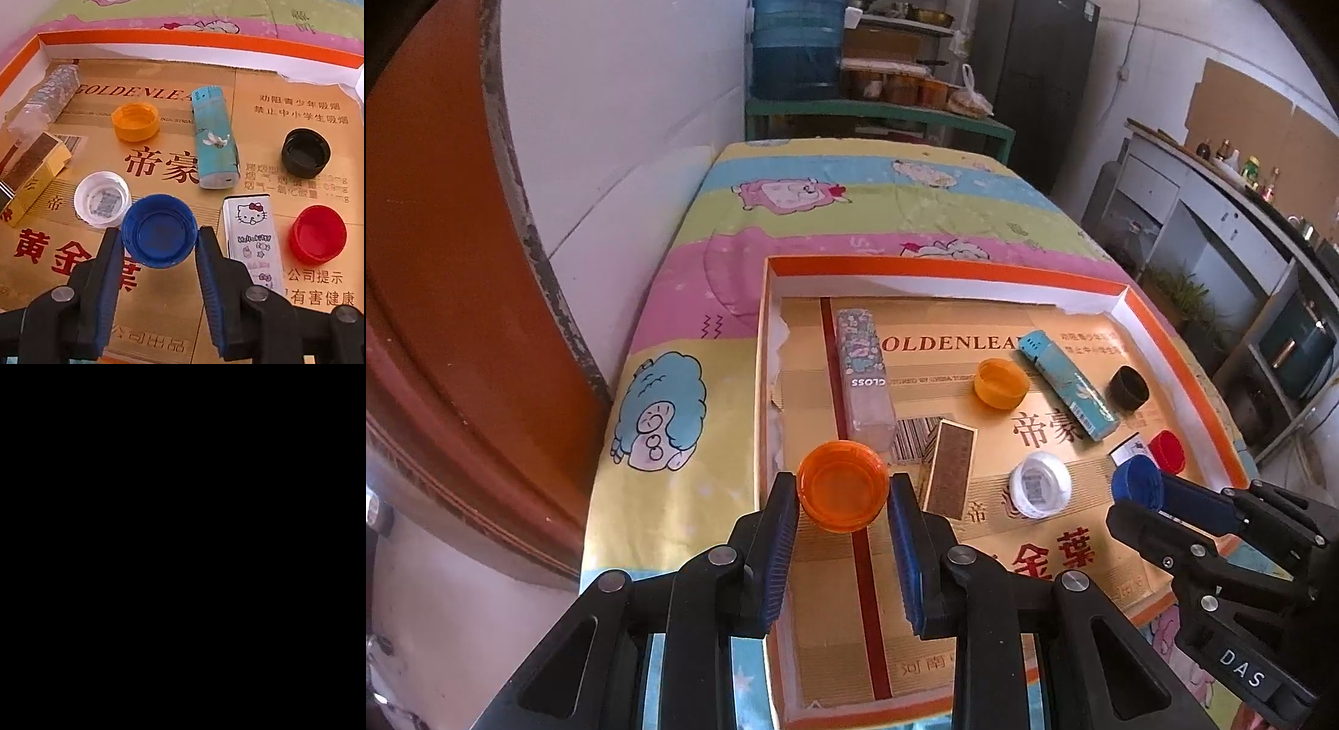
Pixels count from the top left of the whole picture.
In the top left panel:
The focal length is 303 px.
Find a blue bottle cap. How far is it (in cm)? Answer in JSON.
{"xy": [159, 230], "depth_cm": 12.3}
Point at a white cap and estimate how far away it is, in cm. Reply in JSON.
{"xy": [101, 197], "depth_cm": 16.1}
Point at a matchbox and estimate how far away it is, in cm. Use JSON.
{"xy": [39, 178], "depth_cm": 16.9}
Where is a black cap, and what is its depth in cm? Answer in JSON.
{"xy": [305, 153], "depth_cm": 17.1}
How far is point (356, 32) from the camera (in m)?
0.287
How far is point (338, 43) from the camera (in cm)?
26.9
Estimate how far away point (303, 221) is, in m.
0.144
